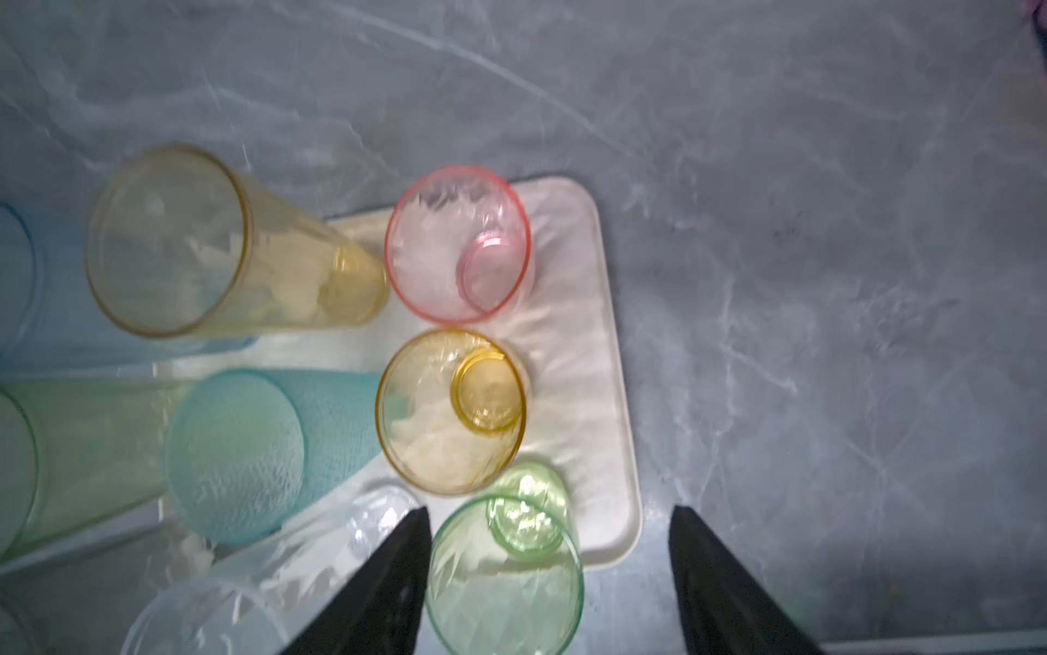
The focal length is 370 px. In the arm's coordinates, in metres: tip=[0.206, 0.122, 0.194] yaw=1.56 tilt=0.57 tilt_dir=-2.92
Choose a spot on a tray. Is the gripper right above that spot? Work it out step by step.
Tray: at (561, 331)
Going straight down, the gripper lands at: (579, 410)
Gap right in the image ~ -0.013 m
Gap up in the image ~ 0.056 m
Image right, in the arm's axes = (cos(yaw), sin(yaw)) = (cos(1.56), sin(1.56)) = (0.011, 1.000)
Image up, in the arm's axes = (-sin(yaw), cos(yaw)) = (-1.000, 0.011)
Move = gap right * image right + gap up * image up = -0.013 * (0.011, 1.000) + 0.056 * (-1.000, 0.011) = (-0.056, -0.012) m
Goal = tip + move = (0.206, 0.122) + (-0.056, -0.012) = (0.150, 0.110) m
Distance to move = sqrt((-0.056)**2 + (-0.012)**2) = 0.057 m
Lined up (within 0.02 m)? 0.057 >= 0.02, so no
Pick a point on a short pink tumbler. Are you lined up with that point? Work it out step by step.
Short pink tumbler: at (459, 265)
Going straight down, the gripper lands at: (579, 410)
Gap right in the image ~ -0.095 m
Gap up in the image ~ 0.106 m
Image right, in the arm's axes = (cos(yaw), sin(yaw)) = (cos(1.56), sin(1.56)) = (0.011, 1.000)
Image up, in the arm's axes = (-sin(yaw), cos(yaw)) = (-1.000, 0.011)
Move = gap right * image right + gap up * image up = -0.095 * (0.011, 1.000) + 0.106 * (-1.000, 0.011) = (-0.107, -0.094) m
Goal = tip + move = (0.206, 0.122) + (-0.107, -0.094) = (0.099, 0.028) m
Distance to move = sqrt((-0.107)**2 + (-0.094)**2) = 0.142 m
Lined up (within 0.02 m)? 0.142 >= 0.02, so no
